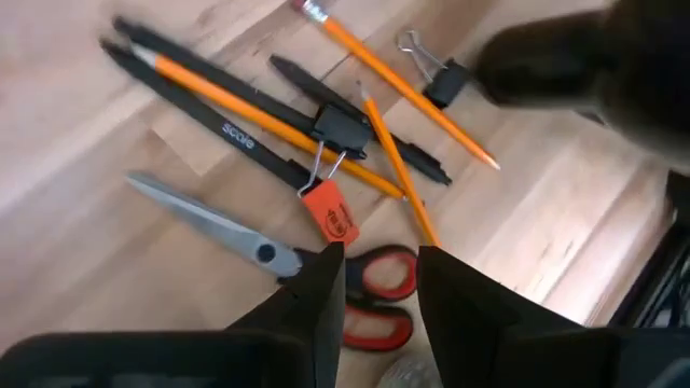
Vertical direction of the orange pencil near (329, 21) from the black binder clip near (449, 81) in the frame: up
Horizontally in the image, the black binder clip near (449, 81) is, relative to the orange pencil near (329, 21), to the right.
